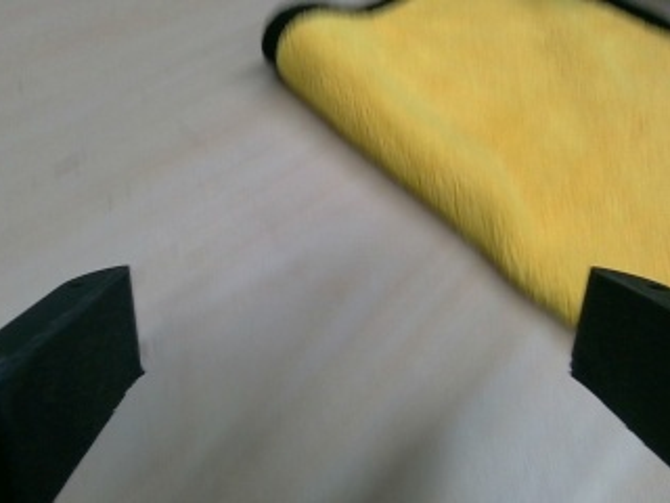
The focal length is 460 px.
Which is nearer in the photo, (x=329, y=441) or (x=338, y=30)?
(x=329, y=441)

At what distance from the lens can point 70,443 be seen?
6.5 centimetres

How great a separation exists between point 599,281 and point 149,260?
12.7 cm

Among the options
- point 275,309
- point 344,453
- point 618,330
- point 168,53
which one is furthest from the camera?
point 168,53

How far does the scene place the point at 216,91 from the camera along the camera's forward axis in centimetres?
19.7

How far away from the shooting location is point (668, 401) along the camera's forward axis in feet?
0.216

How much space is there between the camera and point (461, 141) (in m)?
0.181

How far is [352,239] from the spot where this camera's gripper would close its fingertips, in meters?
0.050

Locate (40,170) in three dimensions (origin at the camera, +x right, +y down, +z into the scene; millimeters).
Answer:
(-109, -30, 163)

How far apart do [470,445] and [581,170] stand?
120mm

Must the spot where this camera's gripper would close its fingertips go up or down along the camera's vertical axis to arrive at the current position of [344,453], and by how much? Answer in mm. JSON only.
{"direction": "down", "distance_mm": 48}

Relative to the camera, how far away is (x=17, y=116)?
177mm

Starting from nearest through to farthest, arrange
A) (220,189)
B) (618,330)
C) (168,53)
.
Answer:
(618,330), (220,189), (168,53)

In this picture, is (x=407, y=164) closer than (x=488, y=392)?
No

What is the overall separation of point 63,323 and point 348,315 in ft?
0.307

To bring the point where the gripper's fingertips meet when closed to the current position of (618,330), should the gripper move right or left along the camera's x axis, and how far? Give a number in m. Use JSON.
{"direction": "right", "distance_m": 0.040}

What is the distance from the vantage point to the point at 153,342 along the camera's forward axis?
133mm

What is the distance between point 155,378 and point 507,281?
0.119 meters

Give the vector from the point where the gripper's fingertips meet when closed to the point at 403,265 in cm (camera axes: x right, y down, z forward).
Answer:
(1.9, -0.3, 4.5)

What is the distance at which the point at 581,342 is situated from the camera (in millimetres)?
81

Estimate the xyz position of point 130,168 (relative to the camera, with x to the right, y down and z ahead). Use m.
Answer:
(-0.077, -0.031, 0.168)

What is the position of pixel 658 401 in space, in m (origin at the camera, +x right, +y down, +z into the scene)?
(0.047, 0.022, 0.067)

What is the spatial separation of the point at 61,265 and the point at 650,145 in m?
0.236

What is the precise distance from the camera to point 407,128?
0.172 metres

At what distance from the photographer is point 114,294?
3.02 inches

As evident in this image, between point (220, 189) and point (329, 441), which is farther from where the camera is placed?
point (220, 189)

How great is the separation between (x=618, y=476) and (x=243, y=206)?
0.142 m
